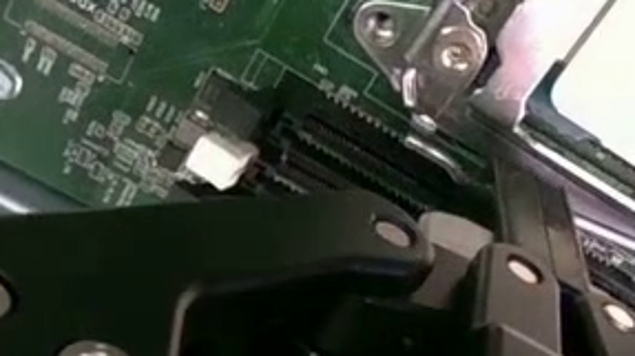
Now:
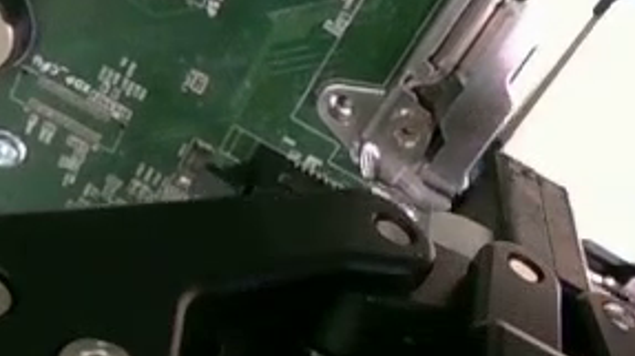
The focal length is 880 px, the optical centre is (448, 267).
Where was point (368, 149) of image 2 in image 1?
[410, 76]
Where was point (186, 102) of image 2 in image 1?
[205, 23]
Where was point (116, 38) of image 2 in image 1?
out of view
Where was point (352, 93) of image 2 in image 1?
[394, 11]
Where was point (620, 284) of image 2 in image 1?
out of view
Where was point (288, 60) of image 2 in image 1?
out of view
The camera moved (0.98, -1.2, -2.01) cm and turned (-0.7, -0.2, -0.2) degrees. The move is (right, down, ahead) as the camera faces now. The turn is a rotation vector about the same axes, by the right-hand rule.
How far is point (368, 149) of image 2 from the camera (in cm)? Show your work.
In image 1: (410, 76)
Lens distortion: small
Without the rotation = (410, 76) rotated by (0.7, 0.2, 0.2) degrees = (414, 65)
Shift in y = 65 - 149 = -84 px
Pixels from centre = 65 - 267 = -202 px
Depth = (focal length * move down - pixels from centre * move ahead) / shift = (880 * (-1.2) - (-202) * (-2.01)) / (-84) = (-1056 - 406.02) / (-84) = -1462.02 / (-84) = 17.4 cm
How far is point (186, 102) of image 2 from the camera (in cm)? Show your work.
In image 1: (205, 23)
Lens distortion: small
Without the rotation = (205, 23) rotated by (0.7, 0.2, 0.2) degrees = (208, 11)
Shift in y = 11 - 102 = -91 px
Pixels from centre = 11 - 267 = -256 px
Depth = (focal length * move down - pixels from centre * move ahead) / shift = (880 * (-1.2) - (-256) * (-2.01)) / (-91) = (-1056 - 514.56) / (-91) = -1570.56 / (-91) = 17.3 cm
